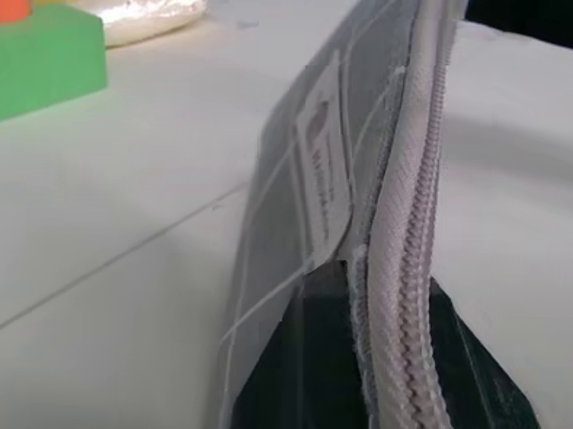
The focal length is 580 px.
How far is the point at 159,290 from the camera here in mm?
233

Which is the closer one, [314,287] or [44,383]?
[314,287]

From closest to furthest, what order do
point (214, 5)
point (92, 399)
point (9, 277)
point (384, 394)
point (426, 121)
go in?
point (384, 394), point (426, 121), point (92, 399), point (9, 277), point (214, 5)

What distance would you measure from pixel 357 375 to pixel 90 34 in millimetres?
386

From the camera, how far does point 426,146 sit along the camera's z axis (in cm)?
8.3

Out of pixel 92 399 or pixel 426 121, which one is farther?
pixel 92 399

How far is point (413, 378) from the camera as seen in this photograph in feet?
0.20

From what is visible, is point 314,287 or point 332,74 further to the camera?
point 332,74

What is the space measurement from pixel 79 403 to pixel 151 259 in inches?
3.13

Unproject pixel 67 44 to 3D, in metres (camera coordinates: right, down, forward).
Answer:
(-0.144, -0.112, 0.385)

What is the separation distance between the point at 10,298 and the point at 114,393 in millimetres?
68

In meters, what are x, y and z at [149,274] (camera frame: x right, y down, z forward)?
(-0.057, 0.025, 0.242)

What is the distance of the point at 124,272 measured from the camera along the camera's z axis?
242 millimetres

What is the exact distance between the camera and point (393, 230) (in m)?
0.07

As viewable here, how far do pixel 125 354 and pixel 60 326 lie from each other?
0.098 feet

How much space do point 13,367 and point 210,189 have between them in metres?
0.14

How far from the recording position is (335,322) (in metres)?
0.07

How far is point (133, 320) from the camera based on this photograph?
21.7 centimetres

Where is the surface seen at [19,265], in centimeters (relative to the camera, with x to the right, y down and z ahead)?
(-11.1, 2.1, 24.3)

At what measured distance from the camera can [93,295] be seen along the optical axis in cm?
22.9

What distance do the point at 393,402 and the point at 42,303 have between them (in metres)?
0.20

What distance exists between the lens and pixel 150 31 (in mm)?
500

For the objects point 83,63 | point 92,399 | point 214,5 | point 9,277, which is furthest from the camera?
point 214,5
